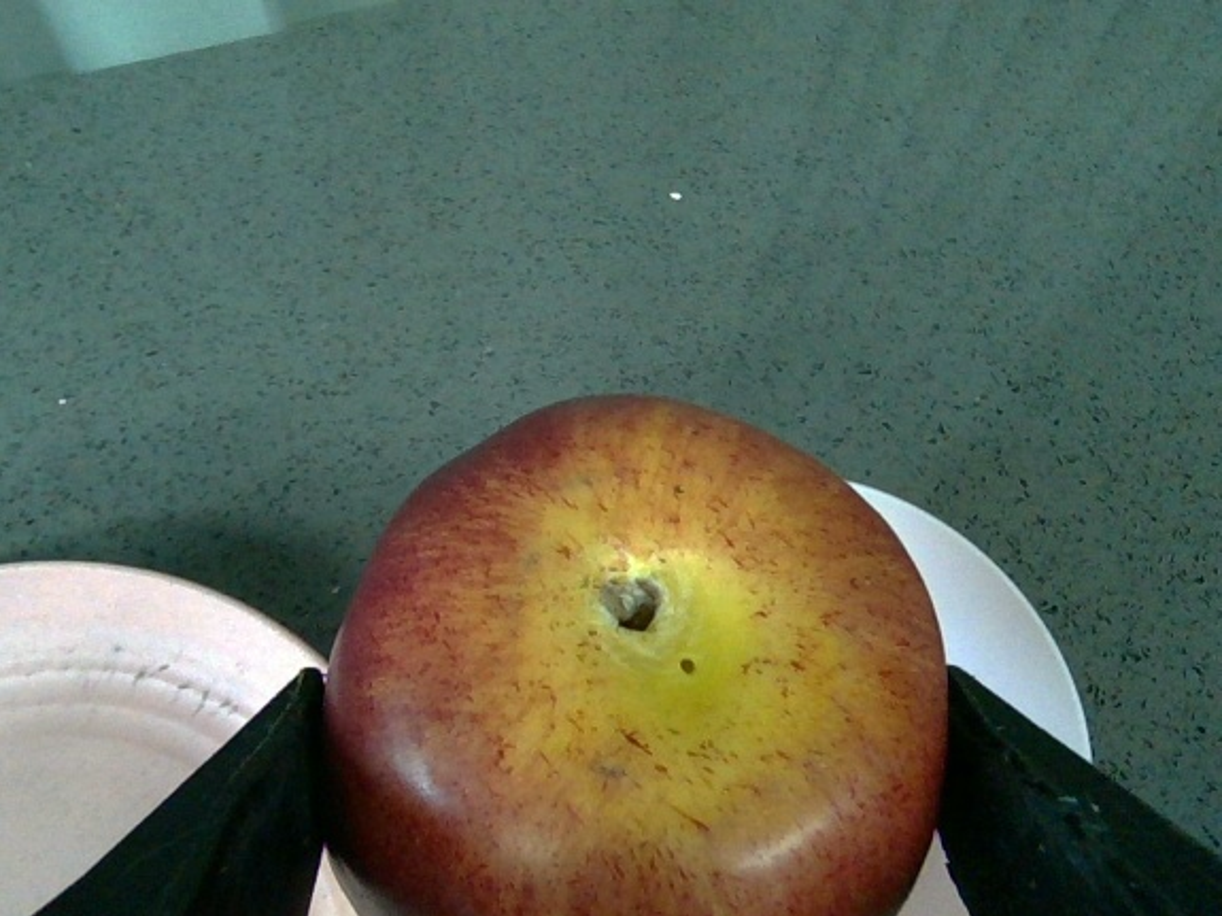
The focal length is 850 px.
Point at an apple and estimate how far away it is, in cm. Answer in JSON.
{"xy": [638, 689], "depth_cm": 8.1}
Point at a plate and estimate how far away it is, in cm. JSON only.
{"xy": [43, 700], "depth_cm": 23.1}
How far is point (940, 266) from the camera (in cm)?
33.7
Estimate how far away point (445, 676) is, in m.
0.08
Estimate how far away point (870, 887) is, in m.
0.08
